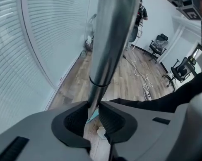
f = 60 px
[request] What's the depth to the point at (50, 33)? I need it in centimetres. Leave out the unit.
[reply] 28.3
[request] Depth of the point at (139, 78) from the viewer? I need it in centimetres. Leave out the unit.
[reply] 115.8
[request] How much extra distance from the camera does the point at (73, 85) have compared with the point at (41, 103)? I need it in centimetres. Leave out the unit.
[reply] 31.2
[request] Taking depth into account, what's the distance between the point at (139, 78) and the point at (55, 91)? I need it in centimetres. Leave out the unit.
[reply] 139.1
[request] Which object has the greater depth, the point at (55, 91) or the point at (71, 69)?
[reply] point at (71, 69)
